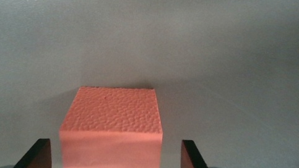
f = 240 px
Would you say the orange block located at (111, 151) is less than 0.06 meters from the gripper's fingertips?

yep

